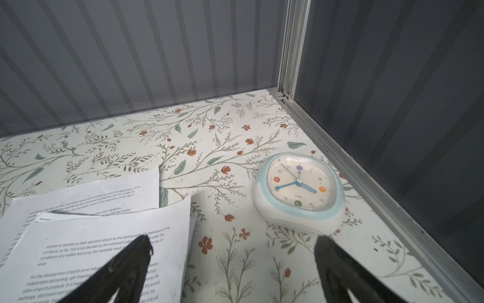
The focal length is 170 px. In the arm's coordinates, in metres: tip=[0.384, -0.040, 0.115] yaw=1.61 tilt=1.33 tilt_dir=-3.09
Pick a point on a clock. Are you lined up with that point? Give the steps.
Clock: pixel (298, 188)
Where the gripper would land if it went straight down: (236, 293)
Error right in the image ≈ 0.074 m
Error up in the image ≈ 0.080 m
Image right, in the arm's axes = (cos(yaw), sin(yaw)) = (cos(1.61), sin(1.61)) = (-0.039, 0.999)
Image up, in the arm's axes = (-sin(yaw), cos(yaw)) = (-0.999, -0.039)
Move = error right × image right + error up × image up = 0.074 × (-0.039, 0.999) + 0.080 × (-0.999, -0.039) = (-0.083, 0.071) m
Target = tip + move = (0.384, -0.040) + (-0.083, 0.071) = (0.301, 0.031) m
Length of the move = √((-0.083)² + 0.071²) = 0.109 m
Lined up (within 0.02 m)? 0.109 ≥ 0.02, so no
